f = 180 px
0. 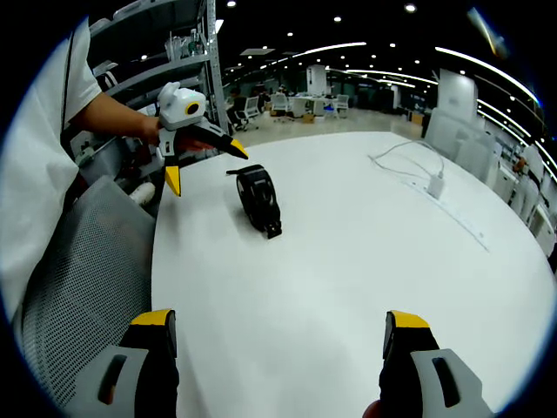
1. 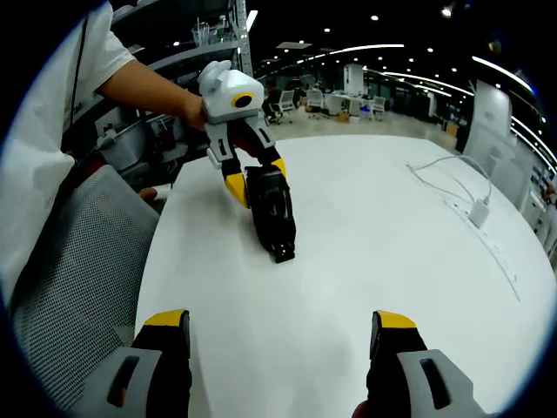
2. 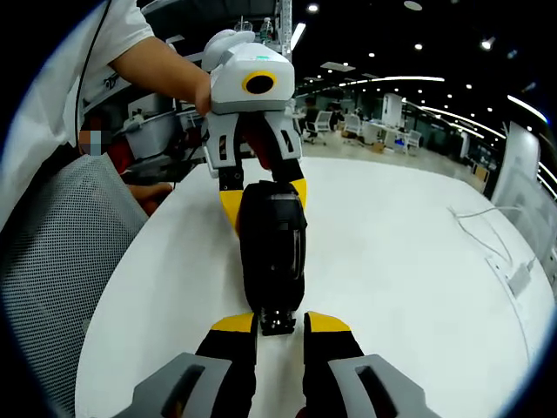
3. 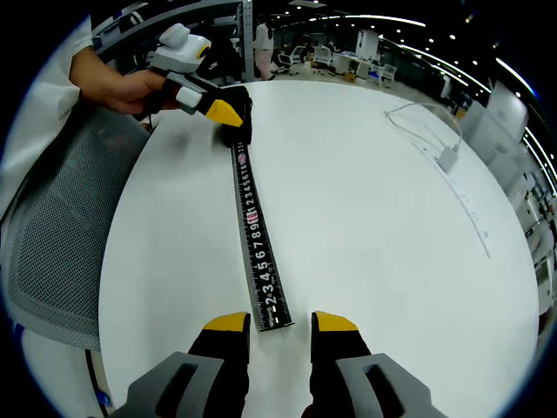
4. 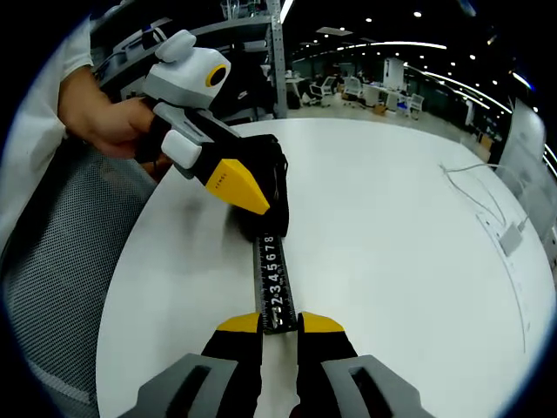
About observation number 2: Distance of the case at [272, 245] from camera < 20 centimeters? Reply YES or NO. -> YES.
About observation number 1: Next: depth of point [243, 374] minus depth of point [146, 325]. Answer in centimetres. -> 4.8 centimeters more distance.
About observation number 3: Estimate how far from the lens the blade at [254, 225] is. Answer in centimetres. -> Approximately 17.1 centimeters.
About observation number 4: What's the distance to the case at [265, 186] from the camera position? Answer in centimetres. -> Roughly 15.1 centimeters.
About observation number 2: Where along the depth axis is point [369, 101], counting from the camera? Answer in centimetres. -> The depth is 398.6 centimeters.
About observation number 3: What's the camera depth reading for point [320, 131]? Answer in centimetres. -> It's about 28.4 centimeters away.
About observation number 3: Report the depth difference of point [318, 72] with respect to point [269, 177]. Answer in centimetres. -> Close to 273.5 centimeters.
